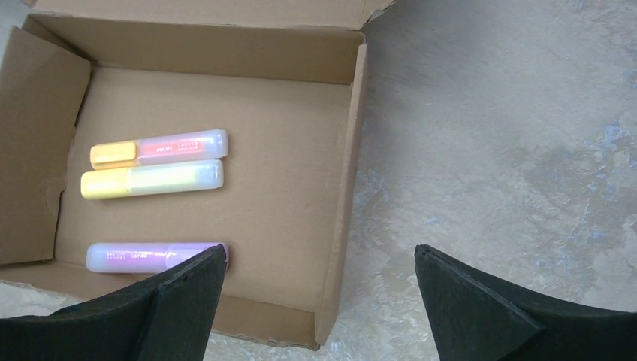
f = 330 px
**Question:** For a person standing where the camera is and facing the same way, which hand, left or right, is farther from the yellow highlighter at (186, 176)?
**Answer:** right

**Question:** Would a coin placed midway between the yellow highlighter at (186, 176) and the overhanging lid be on the left of the overhanging lid in the photo?
**Answer:** yes

**Question:** Rejecting the object shown lower in the frame, which of the purple highlighter at (111, 257) or the overhanging lid would be chosen?
**Answer:** the overhanging lid

**Question:** In the camera image, is it false that the overhanging lid isn't on the purple highlighter at (111, 257)'s right?
**Answer:** yes

**Question:** Working up from the photo's lower edge, would the purple highlighter at (111, 257) be met later than the overhanging lid?
**Answer:** no

